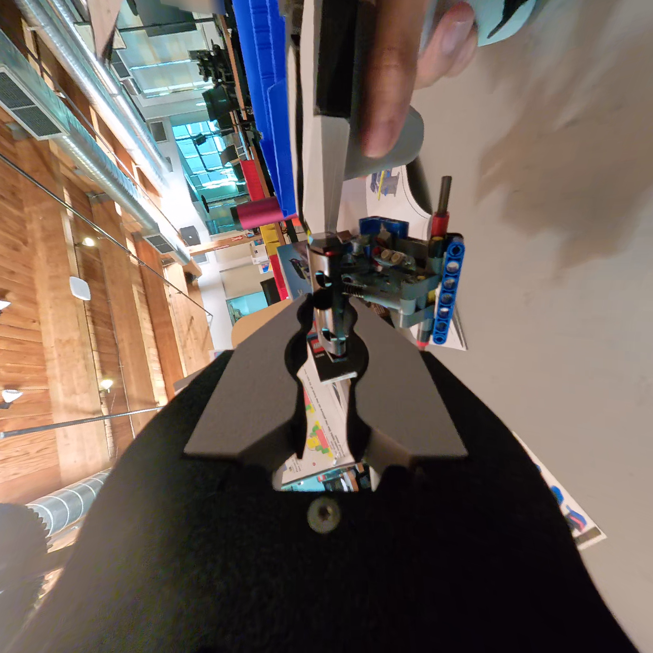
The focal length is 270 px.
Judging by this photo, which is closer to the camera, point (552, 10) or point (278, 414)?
point (278, 414)

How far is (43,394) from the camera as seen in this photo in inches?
110.95

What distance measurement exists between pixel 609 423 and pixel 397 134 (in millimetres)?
198

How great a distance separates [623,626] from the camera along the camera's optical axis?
0.188 meters

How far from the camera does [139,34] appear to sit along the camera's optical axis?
4929mm

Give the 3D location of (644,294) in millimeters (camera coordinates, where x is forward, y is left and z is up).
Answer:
(128, -148, 15)

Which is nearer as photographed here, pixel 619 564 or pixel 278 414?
pixel 278 414

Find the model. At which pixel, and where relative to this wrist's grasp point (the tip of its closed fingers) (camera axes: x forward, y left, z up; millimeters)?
[399, 275], offset (-22, -35, 10)

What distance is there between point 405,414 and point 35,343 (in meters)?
4.196

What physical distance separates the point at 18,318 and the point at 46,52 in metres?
4.786

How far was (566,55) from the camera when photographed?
0.130 metres

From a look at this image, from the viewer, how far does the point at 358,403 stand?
0.250 feet

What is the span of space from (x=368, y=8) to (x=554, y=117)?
0.110 meters

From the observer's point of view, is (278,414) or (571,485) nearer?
(278,414)

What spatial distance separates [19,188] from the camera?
10.756ft

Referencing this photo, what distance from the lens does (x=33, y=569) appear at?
769mm

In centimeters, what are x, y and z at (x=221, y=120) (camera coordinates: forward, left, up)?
(434.6, 166.4, 326.7)

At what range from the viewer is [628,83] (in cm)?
11.3
